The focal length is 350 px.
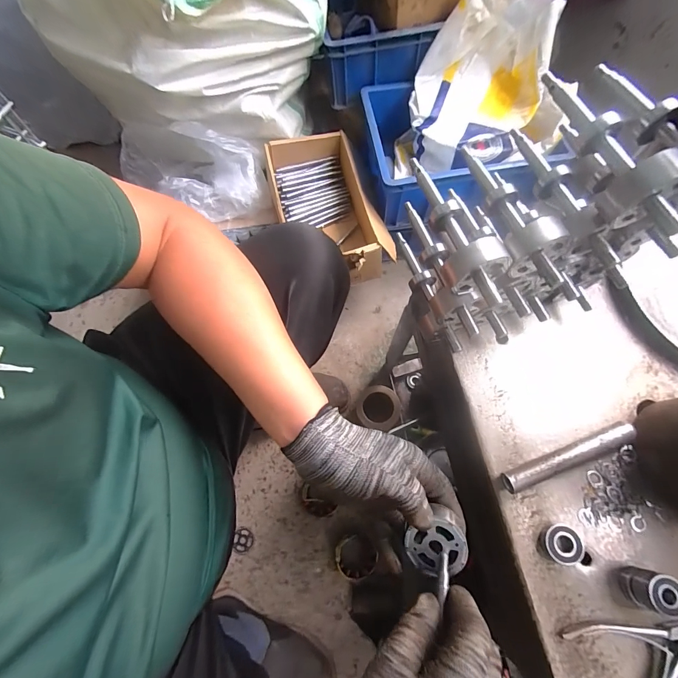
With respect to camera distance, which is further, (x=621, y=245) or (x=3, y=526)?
(x=621, y=245)

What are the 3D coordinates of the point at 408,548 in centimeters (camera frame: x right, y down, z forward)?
(6.2, 18.6, 30.8)

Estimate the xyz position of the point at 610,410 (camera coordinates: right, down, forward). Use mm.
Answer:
(296, 79, 380)

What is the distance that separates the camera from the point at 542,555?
331 millimetres

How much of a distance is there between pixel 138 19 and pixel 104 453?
2.619ft

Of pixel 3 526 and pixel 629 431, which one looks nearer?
pixel 3 526

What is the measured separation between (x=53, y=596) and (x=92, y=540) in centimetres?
3.6

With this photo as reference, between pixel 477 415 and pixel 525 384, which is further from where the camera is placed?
pixel 525 384

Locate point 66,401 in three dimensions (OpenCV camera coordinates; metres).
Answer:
(-0.187, 0.043, 0.239)

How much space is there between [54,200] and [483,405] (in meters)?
0.417

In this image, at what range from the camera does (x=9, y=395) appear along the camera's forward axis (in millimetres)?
205

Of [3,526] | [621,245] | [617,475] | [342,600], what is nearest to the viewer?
[3,526]

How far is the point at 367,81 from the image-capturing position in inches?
30.64

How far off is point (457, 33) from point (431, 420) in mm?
792

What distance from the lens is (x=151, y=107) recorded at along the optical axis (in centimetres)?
74.7

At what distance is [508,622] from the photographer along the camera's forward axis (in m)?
0.438

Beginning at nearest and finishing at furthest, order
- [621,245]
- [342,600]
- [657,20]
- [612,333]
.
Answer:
[621,245] < [612,333] < [342,600] < [657,20]

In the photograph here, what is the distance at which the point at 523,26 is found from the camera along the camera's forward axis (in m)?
0.721

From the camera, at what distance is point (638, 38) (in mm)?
839

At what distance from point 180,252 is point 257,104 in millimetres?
608

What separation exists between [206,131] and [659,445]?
0.956 meters

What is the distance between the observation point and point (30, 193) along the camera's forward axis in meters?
0.224

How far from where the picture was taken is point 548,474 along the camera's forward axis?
338 millimetres
